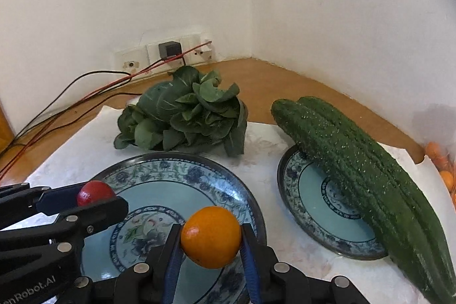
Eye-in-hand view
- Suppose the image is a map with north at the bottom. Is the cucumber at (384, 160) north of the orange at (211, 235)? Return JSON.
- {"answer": "no"}
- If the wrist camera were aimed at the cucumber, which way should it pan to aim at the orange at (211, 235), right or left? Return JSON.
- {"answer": "left"}
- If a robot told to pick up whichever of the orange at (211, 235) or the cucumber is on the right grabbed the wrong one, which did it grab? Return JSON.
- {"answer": "the orange"}
